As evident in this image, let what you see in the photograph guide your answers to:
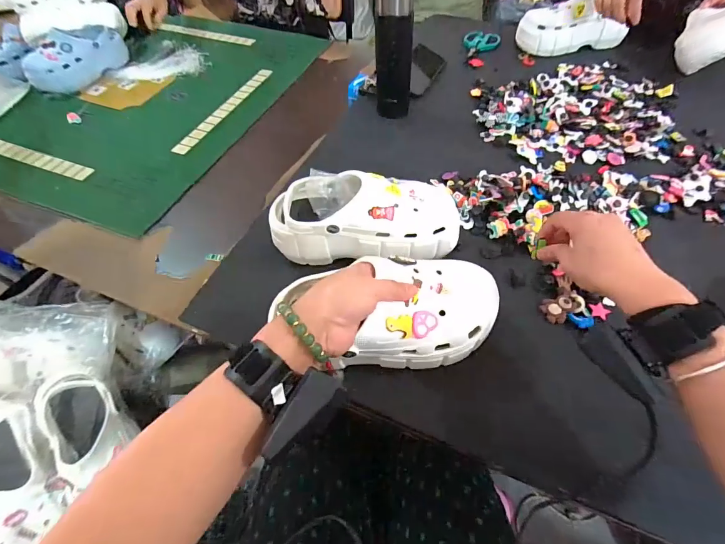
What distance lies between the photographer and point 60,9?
103.0 cm

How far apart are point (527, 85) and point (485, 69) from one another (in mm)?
128

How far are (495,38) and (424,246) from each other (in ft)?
2.245

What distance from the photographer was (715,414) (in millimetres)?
272

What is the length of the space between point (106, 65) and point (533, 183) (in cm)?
118.2

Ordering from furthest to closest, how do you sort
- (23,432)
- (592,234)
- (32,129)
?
(32,129) → (23,432) → (592,234)

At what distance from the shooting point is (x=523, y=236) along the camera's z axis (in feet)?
1.648

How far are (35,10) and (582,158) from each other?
1.457m

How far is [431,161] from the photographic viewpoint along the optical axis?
0.673m

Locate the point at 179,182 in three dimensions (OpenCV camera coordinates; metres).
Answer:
(-0.409, -0.203, 0.831)

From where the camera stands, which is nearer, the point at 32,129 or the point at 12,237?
the point at 12,237

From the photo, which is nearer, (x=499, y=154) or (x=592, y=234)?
(x=592, y=234)

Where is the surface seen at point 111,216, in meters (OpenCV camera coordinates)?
(-0.563, -0.128, 0.838)

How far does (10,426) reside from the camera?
1.761 feet

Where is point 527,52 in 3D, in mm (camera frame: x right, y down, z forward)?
(371, -493, 796)

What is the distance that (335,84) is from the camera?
1.049 metres

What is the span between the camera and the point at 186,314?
496 mm

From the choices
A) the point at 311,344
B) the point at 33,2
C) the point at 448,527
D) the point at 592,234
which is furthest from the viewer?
the point at 33,2

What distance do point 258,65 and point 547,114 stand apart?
85.5 centimetres

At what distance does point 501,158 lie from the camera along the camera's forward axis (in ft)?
2.042

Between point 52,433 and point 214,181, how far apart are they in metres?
0.571

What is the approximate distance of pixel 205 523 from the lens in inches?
10.90

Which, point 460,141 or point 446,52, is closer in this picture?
point 460,141
